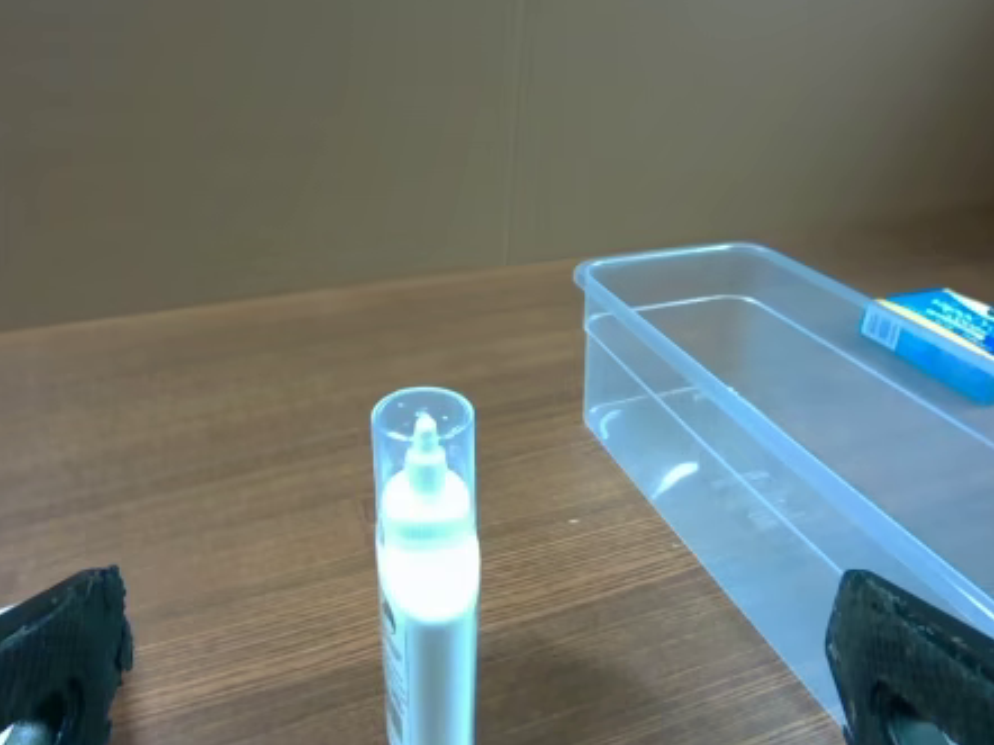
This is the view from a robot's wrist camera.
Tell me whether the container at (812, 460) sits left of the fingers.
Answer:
No
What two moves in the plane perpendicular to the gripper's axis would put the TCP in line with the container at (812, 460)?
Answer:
You'd move 113 mm right and 72 mm down.
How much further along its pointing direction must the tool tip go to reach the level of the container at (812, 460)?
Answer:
137 mm or so.
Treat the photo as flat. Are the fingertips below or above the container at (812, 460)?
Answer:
In the photo, the fingertips are below the container at (812, 460).
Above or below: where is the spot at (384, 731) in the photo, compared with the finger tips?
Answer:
In the photo, the spot at (384, 731) is below the finger tips.
